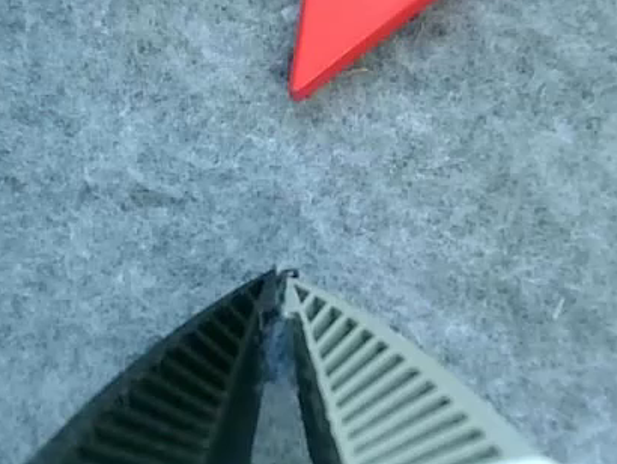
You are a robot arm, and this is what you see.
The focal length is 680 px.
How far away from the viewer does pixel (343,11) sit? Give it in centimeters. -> Depth: 12.1 centimeters.
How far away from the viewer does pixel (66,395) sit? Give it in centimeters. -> Depth: 13.7 centimeters.
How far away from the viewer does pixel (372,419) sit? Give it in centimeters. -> Depth: 9.2 centimeters.
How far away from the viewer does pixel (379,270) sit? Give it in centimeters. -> Depth: 13.0 centimeters.
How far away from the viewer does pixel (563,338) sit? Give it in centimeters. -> Depth: 12.6 centimeters.
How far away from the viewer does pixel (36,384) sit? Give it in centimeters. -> Depth: 13.8 centimeters.
